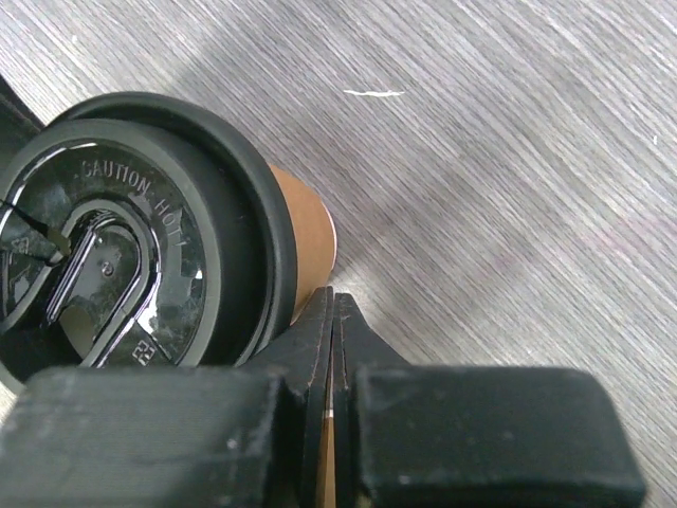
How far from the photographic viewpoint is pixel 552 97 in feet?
0.540

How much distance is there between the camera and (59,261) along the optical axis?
4.21 inches

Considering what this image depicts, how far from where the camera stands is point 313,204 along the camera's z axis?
0.166 m

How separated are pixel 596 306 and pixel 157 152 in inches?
6.78

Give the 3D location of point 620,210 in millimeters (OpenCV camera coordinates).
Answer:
(112, -17, 164)

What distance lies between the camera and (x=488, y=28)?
0.548 ft

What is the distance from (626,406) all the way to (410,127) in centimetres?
14.9

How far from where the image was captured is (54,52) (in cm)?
21.4

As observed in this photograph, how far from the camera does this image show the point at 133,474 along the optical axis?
0.030m

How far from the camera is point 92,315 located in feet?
0.354

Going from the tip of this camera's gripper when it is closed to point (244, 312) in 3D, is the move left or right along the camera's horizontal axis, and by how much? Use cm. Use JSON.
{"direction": "left", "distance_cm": 2.0}

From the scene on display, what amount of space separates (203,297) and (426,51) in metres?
0.141

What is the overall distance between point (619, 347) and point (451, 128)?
11.5 centimetres

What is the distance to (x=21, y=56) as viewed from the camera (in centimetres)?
21.9

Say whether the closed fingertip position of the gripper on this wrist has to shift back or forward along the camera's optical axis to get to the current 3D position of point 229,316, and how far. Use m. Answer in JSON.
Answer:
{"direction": "back", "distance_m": 0.053}

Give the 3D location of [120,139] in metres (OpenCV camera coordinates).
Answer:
(-0.050, -0.026, 0.094)

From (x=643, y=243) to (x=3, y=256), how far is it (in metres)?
0.217

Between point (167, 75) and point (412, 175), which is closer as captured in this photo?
point (412, 175)

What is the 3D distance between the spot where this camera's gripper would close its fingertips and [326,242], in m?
0.029

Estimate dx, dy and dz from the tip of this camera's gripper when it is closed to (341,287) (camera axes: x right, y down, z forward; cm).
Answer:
(0.3, -0.2, 4.5)

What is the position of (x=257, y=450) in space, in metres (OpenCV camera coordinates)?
(-0.007, 0.016, 0.034)

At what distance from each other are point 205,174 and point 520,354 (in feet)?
0.495

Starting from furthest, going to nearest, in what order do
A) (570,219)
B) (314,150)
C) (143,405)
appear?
(314,150) → (570,219) → (143,405)

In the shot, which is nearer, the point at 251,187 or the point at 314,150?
the point at 251,187

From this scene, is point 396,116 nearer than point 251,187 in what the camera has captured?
No

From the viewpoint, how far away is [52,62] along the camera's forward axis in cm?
21.5

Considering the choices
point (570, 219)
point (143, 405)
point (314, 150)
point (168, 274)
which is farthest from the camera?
point (314, 150)
